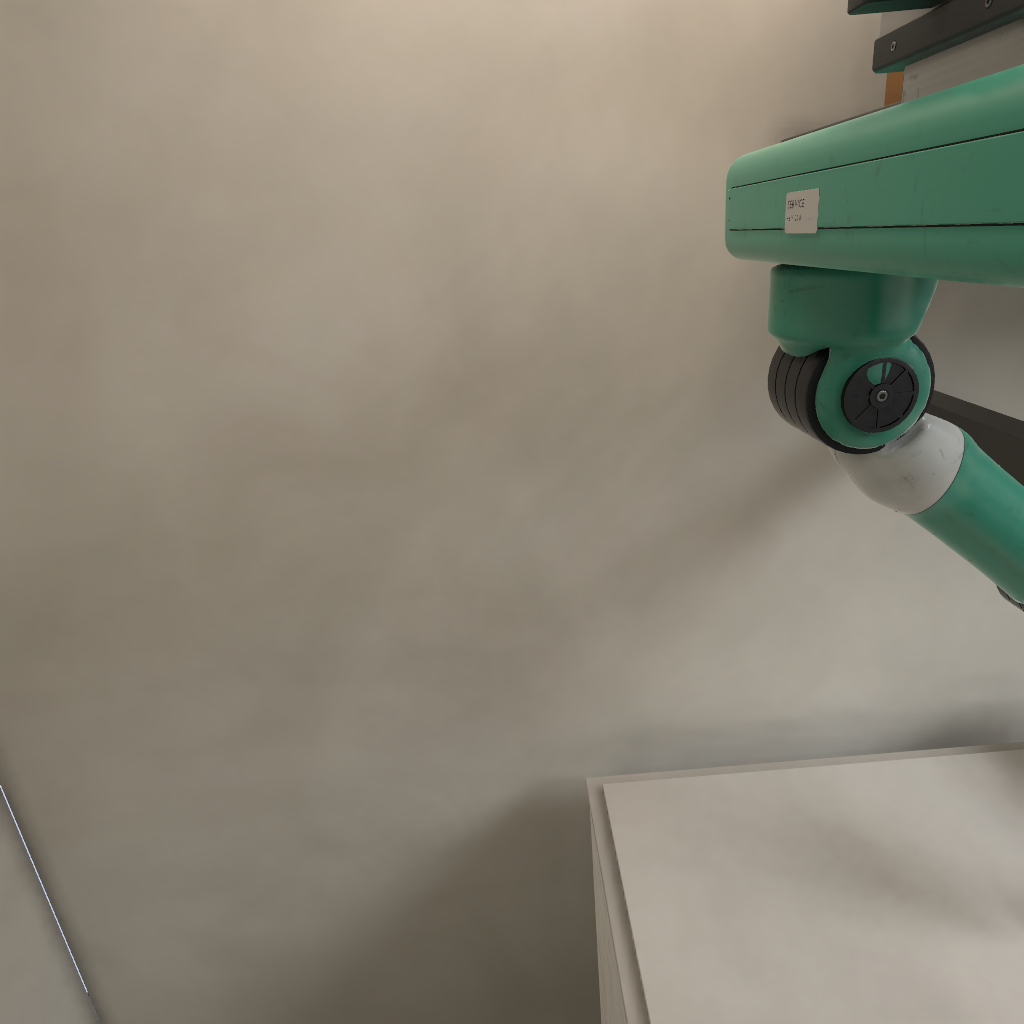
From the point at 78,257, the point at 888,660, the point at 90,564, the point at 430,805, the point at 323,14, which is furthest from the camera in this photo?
the point at 430,805

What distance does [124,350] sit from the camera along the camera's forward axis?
1.033 metres

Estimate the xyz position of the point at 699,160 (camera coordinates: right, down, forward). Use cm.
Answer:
(25.0, -46.9, 96.4)

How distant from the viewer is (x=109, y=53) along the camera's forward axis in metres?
0.903

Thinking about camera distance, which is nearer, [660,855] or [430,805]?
[660,855]

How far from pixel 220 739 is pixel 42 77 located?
3.350 feet

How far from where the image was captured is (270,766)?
1.301m

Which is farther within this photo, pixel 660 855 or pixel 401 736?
pixel 401 736

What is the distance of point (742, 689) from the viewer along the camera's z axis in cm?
126.7

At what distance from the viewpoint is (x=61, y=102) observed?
92.1 cm

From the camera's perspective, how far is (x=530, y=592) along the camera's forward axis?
1.189m

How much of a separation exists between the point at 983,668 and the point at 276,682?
4.033 ft

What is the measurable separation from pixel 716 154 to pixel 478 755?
1.032 metres

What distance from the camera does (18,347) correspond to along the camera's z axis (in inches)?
40.47

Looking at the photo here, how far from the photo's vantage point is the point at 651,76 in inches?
36.52

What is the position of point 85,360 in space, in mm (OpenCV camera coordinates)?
(-612, -217, 1037)

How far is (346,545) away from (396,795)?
0.505 meters

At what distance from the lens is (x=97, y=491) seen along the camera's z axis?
3.634 feet

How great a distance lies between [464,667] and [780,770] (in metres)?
0.547

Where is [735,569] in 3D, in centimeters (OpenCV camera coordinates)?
(36.6, 9.4, 118.3)

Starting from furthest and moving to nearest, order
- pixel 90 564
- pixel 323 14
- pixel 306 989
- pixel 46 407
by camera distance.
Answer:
pixel 306 989 > pixel 90 564 > pixel 46 407 > pixel 323 14

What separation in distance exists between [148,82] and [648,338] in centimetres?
73.2

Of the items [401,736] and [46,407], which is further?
[401,736]
